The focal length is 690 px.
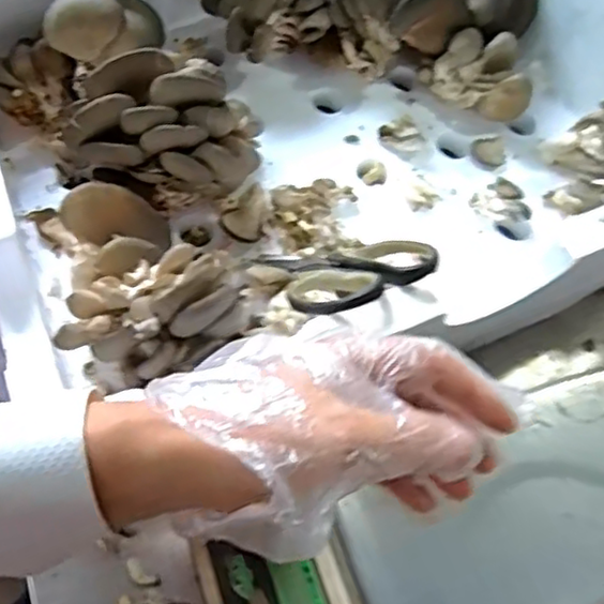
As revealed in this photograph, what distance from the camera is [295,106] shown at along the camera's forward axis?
0.665 meters

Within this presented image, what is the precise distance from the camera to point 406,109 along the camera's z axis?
66.6 centimetres

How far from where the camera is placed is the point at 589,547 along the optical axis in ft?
1.449

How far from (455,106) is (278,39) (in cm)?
18.4

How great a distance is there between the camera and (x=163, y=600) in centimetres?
49.0

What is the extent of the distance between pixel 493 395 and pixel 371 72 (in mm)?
421

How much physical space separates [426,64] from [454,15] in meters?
0.057

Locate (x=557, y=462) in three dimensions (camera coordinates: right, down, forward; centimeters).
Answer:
(14.8, 8.7, 46.3)

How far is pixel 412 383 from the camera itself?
32.4 centimetres

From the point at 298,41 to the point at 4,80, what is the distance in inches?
11.37

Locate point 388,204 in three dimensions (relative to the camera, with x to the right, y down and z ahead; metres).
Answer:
(0.074, -0.091, 0.619)

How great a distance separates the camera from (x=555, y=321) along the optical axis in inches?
25.05

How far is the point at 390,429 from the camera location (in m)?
0.285

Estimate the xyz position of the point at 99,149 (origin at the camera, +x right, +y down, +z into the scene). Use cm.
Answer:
(-15.8, -12.0, 51.2)

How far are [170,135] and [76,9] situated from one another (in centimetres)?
14.3

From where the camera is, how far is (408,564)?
16.84 inches

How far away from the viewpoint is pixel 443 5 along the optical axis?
0.623 m
